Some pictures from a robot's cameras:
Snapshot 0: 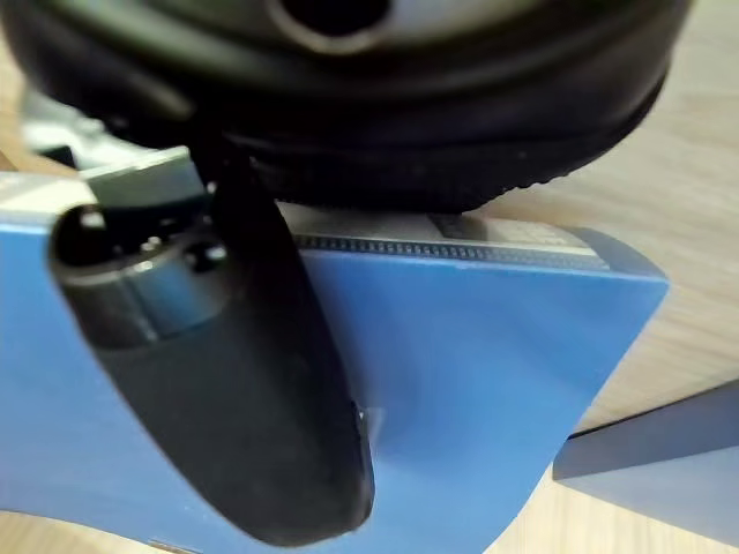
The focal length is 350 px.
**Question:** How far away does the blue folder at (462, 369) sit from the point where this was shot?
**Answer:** 3.2 inches

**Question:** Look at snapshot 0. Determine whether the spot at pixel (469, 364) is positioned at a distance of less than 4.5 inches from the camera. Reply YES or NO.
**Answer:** YES

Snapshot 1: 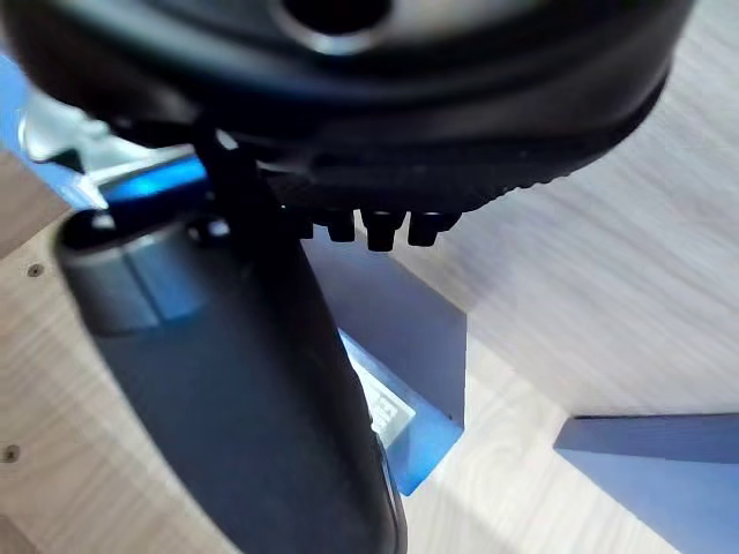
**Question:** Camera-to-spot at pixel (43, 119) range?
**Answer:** 1.9 inches

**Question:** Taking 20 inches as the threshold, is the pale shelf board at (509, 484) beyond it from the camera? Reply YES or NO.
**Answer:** NO

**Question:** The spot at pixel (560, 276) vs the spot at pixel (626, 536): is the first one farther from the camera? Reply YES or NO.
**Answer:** NO

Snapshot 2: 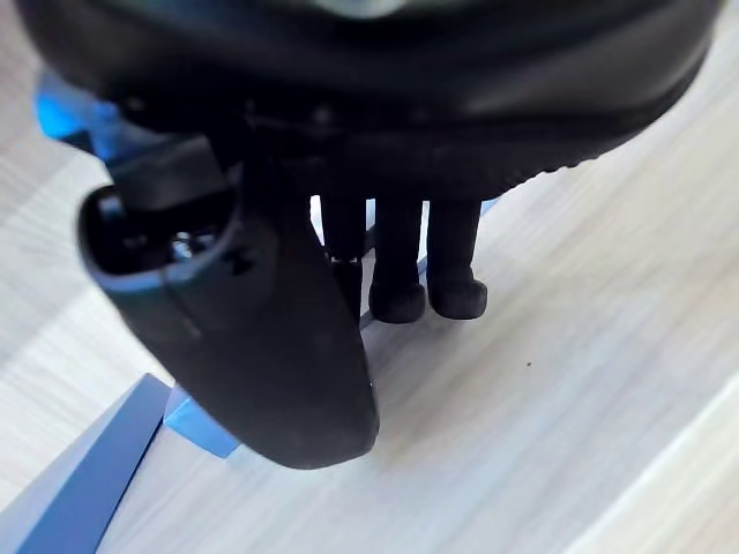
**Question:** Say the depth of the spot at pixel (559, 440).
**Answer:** 3.4 inches

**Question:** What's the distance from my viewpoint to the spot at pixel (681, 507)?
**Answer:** 2.4 inches

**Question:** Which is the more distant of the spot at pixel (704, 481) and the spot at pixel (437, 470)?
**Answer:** the spot at pixel (437, 470)

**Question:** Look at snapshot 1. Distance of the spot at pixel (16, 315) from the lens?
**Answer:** 14.1 inches

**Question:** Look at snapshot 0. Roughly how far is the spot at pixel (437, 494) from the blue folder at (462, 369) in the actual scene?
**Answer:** 3.2 inches

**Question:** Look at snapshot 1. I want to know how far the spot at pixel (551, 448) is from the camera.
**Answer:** 13.7 inches

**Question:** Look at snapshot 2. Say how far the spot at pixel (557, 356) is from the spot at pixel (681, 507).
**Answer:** 1.8 inches

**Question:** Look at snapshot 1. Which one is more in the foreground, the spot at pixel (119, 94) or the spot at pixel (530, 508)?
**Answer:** the spot at pixel (119, 94)

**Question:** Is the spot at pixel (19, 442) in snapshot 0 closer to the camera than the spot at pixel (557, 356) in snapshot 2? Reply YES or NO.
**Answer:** NO

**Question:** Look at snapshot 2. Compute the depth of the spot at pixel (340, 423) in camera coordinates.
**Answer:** 2.7 inches

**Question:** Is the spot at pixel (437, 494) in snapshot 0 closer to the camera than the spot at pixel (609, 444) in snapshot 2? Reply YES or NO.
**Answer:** NO

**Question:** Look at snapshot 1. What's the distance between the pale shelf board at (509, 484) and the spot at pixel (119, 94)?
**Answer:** 15.5 inches

